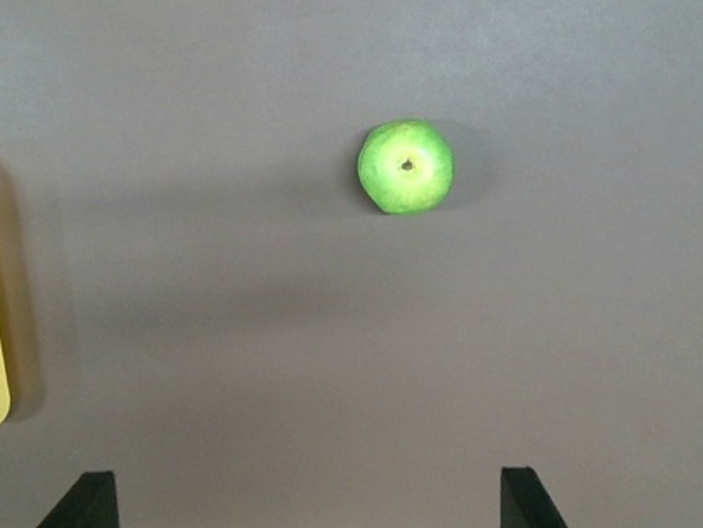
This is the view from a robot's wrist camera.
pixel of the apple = (404, 167)
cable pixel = no cable visible
